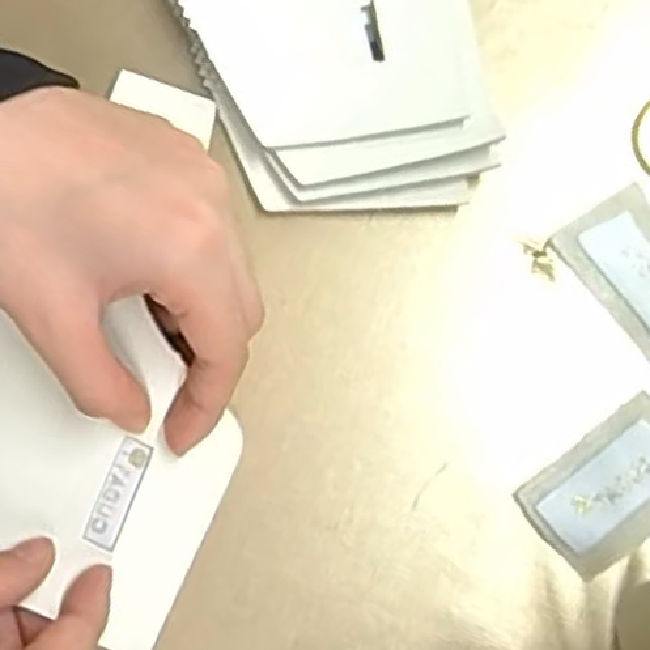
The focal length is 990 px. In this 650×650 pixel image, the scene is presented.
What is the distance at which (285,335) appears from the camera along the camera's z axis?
32.4 centimetres

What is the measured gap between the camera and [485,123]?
31.9 centimetres

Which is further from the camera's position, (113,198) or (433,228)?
(433,228)

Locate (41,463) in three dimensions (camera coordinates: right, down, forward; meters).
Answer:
(-0.090, 0.044, 0.312)

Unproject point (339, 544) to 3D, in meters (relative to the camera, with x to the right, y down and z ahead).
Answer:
(0.004, 0.069, 0.315)

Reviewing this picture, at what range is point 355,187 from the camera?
32.3cm

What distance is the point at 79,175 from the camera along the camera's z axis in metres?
0.256

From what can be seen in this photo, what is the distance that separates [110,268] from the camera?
26.4 centimetres

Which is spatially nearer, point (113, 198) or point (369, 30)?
point (113, 198)

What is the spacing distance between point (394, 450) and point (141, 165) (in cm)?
12.3

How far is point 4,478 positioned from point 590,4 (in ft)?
0.831

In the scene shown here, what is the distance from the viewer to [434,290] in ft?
1.083

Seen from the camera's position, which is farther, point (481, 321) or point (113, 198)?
point (481, 321)

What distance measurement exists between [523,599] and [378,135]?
0.504 feet

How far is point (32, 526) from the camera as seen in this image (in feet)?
1.012

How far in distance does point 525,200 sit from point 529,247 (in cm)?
1.6

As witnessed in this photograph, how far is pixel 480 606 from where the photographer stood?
1.028ft

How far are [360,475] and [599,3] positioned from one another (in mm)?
182

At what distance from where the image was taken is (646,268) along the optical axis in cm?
32.8

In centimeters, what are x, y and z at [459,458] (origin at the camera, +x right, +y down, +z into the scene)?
(4.3, 4.2, 32.0)

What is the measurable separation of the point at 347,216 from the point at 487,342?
6.2cm
